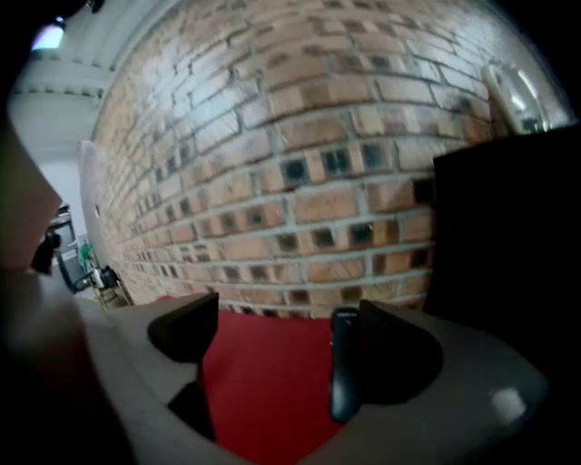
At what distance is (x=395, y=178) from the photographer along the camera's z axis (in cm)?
20.5

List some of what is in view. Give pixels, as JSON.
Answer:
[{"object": "red table", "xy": [263, 380]}, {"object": "telephone", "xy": [343, 368]}]
